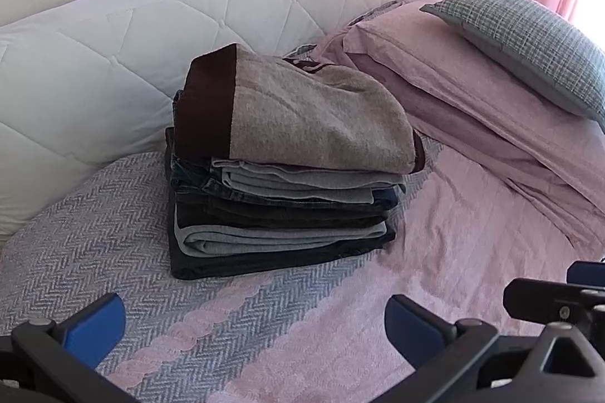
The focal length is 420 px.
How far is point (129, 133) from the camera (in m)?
0.640
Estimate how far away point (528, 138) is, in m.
0.654
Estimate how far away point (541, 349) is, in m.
0.070
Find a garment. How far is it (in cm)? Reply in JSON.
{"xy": [240, 106], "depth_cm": 44.7}
